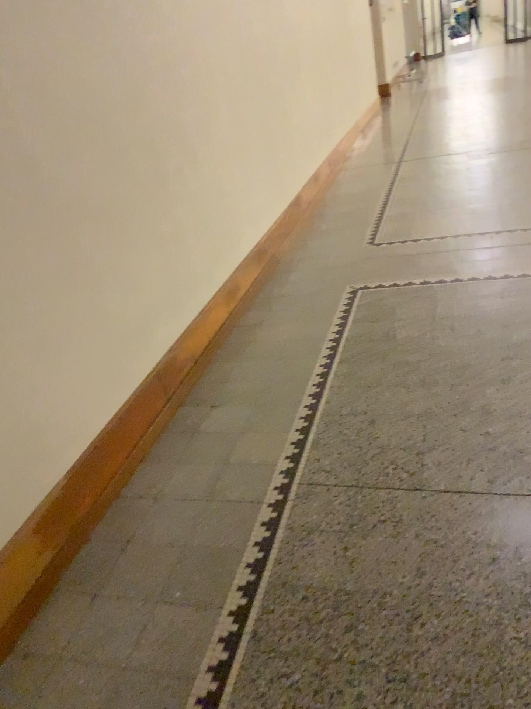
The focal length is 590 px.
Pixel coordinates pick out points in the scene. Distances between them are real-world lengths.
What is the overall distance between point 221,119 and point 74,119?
1.40 m

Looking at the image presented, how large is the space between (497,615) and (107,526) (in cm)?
122

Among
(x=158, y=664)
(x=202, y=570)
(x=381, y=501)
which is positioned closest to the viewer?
(x=158, y=664)

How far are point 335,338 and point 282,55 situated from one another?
8.91 feet

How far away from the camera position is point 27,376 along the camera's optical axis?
176 cm

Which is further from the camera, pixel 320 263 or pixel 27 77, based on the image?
pixel 320 263

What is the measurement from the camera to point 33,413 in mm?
1781

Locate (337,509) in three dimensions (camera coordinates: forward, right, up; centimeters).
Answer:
(184, 23, -51)

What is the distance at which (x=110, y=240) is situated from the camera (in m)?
2.21

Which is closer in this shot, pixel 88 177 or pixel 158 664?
pixel 158 664

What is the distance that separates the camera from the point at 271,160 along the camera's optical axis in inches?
163

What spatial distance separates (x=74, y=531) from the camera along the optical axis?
1.89m

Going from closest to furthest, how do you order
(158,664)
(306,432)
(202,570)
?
(158,664)
(202,570)
(306,432)

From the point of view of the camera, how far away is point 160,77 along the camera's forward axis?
8.51 ft

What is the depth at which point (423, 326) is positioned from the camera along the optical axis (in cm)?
280

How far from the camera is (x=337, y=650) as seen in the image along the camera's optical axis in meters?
1.41

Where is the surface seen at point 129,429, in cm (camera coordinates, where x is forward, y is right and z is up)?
(225, -52, -32)

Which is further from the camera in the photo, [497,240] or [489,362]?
[497,240]

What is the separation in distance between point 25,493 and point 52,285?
2.13 feet

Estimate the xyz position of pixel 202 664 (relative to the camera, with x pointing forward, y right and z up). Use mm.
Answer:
(1453, -155, -788)

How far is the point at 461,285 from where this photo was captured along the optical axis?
314 centimetres

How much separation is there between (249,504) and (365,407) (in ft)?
2.14

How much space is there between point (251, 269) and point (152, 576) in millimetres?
2254
